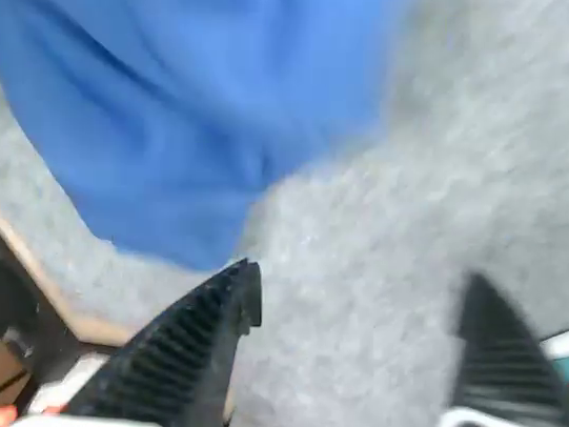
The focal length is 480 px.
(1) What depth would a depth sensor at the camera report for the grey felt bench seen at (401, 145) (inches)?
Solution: 7.9 in
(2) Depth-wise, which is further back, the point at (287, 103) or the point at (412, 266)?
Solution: the point at (412, 266)
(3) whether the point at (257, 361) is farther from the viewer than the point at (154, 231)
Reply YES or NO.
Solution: YES
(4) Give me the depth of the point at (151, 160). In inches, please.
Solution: 7.7 in
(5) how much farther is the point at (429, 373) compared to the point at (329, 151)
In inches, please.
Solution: 2.3 in
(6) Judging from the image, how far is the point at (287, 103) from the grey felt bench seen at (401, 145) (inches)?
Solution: 2.0 in
